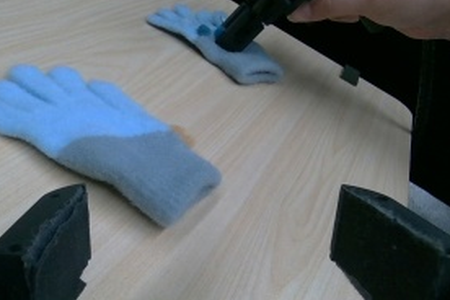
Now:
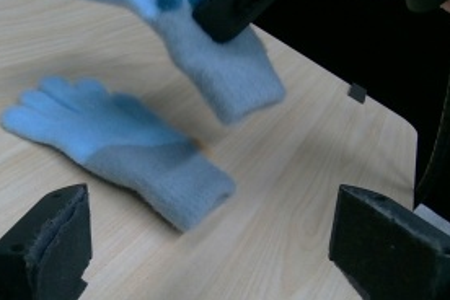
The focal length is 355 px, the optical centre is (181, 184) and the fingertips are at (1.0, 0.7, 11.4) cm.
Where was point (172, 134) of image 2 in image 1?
[153, 123]
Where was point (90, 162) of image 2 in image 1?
[63, 155]
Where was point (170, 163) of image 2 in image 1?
[150, 154]
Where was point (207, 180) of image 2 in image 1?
[190, 171]
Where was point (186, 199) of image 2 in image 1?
[166, 192]
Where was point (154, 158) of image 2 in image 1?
[132, 150]
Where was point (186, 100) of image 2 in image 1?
[169, 86]
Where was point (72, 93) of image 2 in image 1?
[45, 82]
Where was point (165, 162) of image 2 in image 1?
[144, 153]
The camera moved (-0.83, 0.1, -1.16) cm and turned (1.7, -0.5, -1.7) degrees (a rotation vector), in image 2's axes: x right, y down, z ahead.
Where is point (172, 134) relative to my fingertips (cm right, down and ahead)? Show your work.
Same point in image 1: (153, 123)
Lens distortion: small
Corrected for the turn = (153, 123) rotated by (-1.7, 0.5, 1.7) degrees = (158, 133)
Disparity in x = 158 - 172 = -14 px
Pixels from centre = 158 - 181 = -23 px
Depth = (focal length * move right - pixels from centre * move ahead) / disparity = (355 * (-0.83) - (-23) * (-1.16)) / (-14) = (-294.65 - 26.68) / (-14) = -321.33 / (-14) = 23.0 cm
Right of the camera = (x - centre x) * depth / focal length = (172 - 181) * 23.0 / 355 = -0.6 cm
Down from the camera = (y - centre y) * depth / focal length = (134 - 184) * 23.0 / 355 = -3.2 cm
Offset = (right, down, depth) - fingertips = (-0.6, -3.2, 23.0) - (1.0, 0.7, 11.4) = (-1.6, -3.9, 11.6) cm
Between the fingers? no
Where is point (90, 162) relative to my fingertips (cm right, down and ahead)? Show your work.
Same point in image 1: (63, 155)
Lens distortion: small
Corrected for the turn = (63, 155) rotated by (-1.7, 0.5, 1.7) degrees = (67, 162)
Disparity in x = 67 - 90 = -23 px
Pixels from centre = 67 - 181 = -114 px
Depth = (focal length * move right - pixels from centre * move ahead) / disparity = (355 * (-0.83) - (-114) * (-1.16)) / (-23) = (-294.65 - 132.24) / (-23) = -426.89 / (-23) = 18.6 cm
Right of the camera = (x - centre x) * depth / focal length = (90 - 181) * 18.6 / 355 = -4.8 cm
Down from the camera = (y - centre y) * depth / focal length = (162 - 184) * 18.6 / 355 = -1.2 cm
Offset = (right, down, depth) - fingertips = (-4.8, -1.2, 18.6) - (1.0, 0.7, 11.4) = (-5.8, -1.9, 7.2) cm
Between the fingers? no
